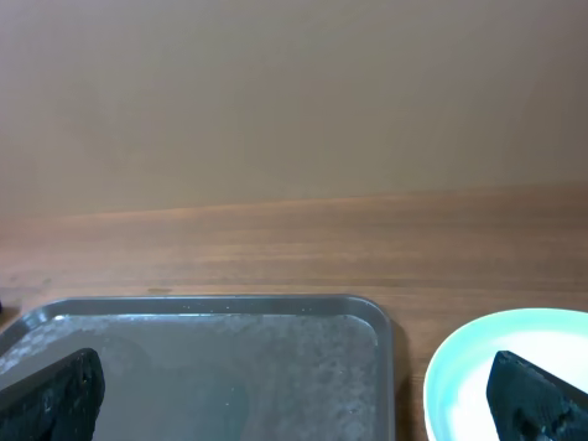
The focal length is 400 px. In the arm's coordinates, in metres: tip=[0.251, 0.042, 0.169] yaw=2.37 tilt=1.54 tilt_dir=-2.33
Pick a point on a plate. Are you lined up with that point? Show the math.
Plate: pixel (521, 342)
Spot straight below the gripper: below the image
Offset right in the image ≈ 0.141 m
Offset up in the image ≈ 0.157 m
Image right, in the arm's axes = (cos(yaw), sin(yaw)) = (cos(2.37), sin(2.37)) = (-0.717, 0.697)
Image up, in the arm's axes = (-sin(yaw), cos(yaw)) = (-0.697, -0.717)
Move = offset right * image right + offset up * image up = 0.141 * (-0.717, 0.697) + 0.157 * (-0.697, -0.717) = (-0.211, -0.014) m
New position = tip + move = (0.251, 0.042) + (-0.211, -0.014) = (0.040, 0.028) m
Distance to move = sqrt((-0.211)^2 + (-0.014)^2) = 0.211 m
Lined up (within 0.02 m)? 0.211 >= 0.02, so no
